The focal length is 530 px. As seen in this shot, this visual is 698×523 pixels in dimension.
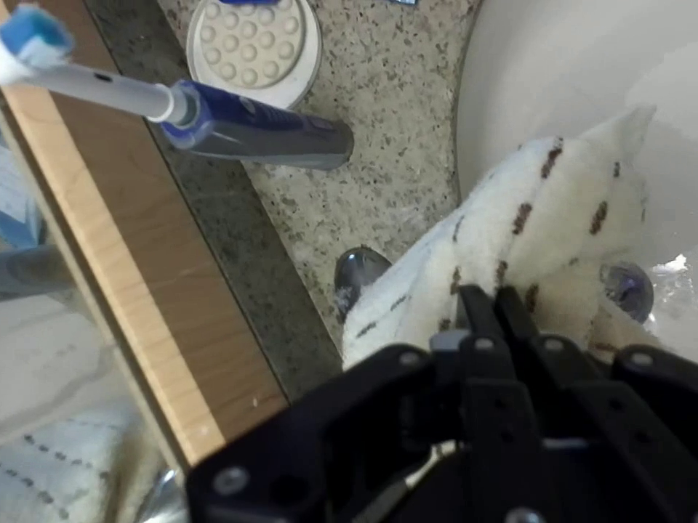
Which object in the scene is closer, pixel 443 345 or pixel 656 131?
pixel 443 345

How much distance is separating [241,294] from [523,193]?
177 mm

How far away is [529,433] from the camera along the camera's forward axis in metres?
0.088

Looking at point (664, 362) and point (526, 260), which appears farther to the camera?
point (526, 260)

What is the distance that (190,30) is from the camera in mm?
354

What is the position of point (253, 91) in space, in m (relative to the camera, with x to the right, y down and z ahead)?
(-0.060, -0.109, 0.346)

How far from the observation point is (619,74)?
317mm

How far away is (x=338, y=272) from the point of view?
348 millimetres

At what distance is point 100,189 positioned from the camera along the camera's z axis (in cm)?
23.8

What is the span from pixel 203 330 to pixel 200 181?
0.099 metres

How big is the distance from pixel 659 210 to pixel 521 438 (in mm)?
282

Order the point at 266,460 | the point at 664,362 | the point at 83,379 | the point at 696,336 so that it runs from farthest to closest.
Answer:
the point at 83,379, the point at 696,336, the point at 664,362, the point at 266,460

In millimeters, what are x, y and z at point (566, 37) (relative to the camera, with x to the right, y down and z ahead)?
(135, -139, 322)

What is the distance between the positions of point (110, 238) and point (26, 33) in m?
0.118

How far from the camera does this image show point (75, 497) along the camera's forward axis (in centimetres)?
26.9

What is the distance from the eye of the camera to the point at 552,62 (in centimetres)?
32.8

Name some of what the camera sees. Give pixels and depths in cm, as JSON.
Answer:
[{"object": "faucet", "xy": [631, 291], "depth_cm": 23.8}, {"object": "shiny handle", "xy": [359, 275], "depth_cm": 34.2}]

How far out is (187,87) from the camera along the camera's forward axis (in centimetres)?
19.6
